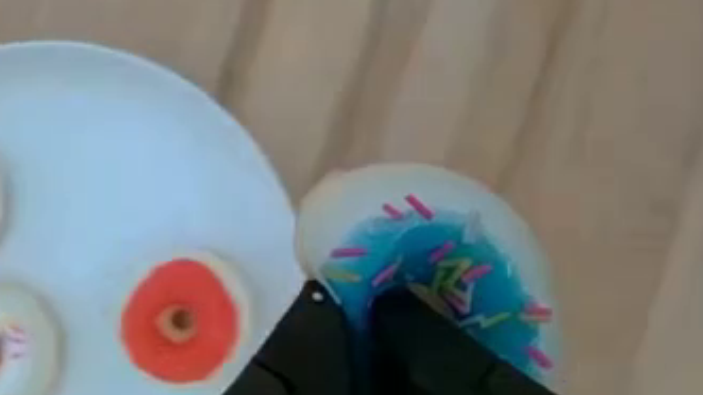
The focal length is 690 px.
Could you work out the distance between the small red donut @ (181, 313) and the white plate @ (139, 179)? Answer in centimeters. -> 5.5
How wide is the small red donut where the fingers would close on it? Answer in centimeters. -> 4.3
